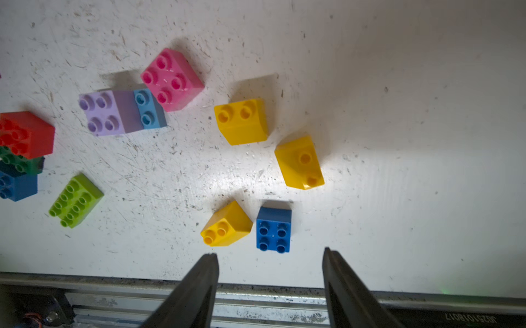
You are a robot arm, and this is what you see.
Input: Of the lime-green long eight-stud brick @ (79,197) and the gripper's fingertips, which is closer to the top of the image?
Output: The lime-green long eight-stud brick @ (79,197) is closer to the top edge than the gripper's fingertips.
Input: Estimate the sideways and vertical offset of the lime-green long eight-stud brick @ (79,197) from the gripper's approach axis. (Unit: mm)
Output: It's 201 millimeters left and 33 millimeters down.
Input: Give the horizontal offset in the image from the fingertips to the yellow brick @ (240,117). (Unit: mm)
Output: Just about 19 millimeters left.
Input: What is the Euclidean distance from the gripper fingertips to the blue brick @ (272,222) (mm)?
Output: 70 millimeters from the fingertips.
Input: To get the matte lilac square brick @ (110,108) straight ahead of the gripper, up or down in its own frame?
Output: Move the gripper up.
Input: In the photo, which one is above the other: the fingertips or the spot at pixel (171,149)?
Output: The spot at pixel (171,149) appears above the fingertips in the photo.
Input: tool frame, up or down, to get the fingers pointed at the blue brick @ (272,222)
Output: Shift down.
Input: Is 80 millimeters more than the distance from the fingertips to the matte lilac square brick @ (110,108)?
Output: no
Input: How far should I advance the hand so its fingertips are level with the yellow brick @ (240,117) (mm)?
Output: Around 64 millimeters forward.
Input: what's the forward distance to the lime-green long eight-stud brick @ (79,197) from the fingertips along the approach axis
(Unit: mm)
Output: Still 95 millimeters.
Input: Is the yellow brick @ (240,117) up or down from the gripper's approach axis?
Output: You'd move up.
